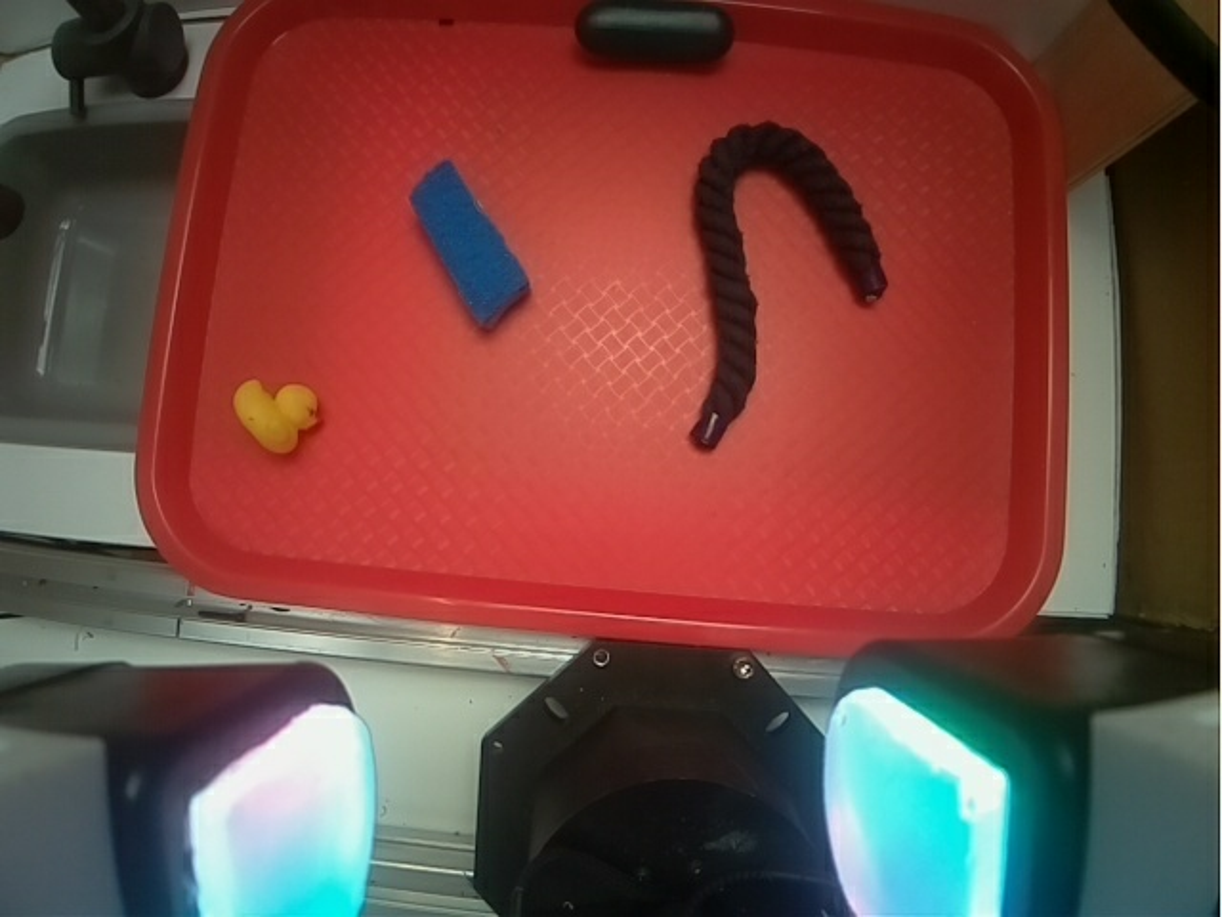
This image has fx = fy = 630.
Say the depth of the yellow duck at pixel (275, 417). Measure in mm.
Roughly 266 mm from the viewpoint.

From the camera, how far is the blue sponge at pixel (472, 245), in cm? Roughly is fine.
Estimated at 27 cm.

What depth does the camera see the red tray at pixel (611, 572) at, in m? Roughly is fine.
The depth is 0.28 m.

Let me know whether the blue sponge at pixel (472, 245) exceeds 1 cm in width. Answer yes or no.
Yes

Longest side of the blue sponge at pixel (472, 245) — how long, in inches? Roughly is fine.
Looks like 3 in.

